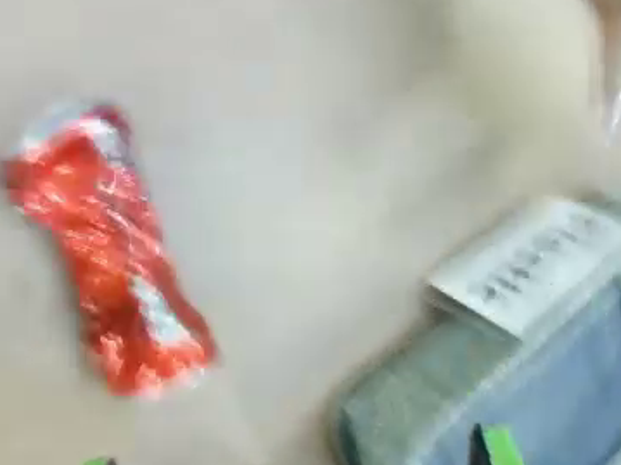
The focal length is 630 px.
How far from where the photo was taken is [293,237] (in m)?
0.322

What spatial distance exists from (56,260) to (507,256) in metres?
0.242

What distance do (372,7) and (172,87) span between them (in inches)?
4.98

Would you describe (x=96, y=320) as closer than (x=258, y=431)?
Yes

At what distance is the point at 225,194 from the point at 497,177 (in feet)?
0.582

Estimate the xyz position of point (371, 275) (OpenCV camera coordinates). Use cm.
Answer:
(3.3, 2.3, 34.3)

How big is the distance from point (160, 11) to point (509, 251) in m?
0.231

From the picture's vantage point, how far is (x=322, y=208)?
32.9 cm

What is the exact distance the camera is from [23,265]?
10.35 inches

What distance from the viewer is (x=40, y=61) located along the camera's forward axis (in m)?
0.264

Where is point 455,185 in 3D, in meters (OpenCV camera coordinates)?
(0.087, -0.029, 0.368)

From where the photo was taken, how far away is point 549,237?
0.349 meters

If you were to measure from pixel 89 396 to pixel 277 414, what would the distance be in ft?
0.327

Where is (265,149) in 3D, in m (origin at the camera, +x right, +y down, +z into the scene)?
(-0.022, -0.042, 0.314)

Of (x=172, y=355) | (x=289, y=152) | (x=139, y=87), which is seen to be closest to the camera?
(x=172, y=355)

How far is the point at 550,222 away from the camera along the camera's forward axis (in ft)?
1.188

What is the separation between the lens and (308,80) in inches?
12.77

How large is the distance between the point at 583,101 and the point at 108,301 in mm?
354

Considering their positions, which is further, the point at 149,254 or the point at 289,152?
the point at 289,152

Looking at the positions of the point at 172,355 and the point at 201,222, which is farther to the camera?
the point at 201,222

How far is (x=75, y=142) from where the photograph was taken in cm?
22.9

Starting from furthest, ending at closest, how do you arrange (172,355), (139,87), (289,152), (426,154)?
(426,154)
(289,152)
(139,87)
(172,355)

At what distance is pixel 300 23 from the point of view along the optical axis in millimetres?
322
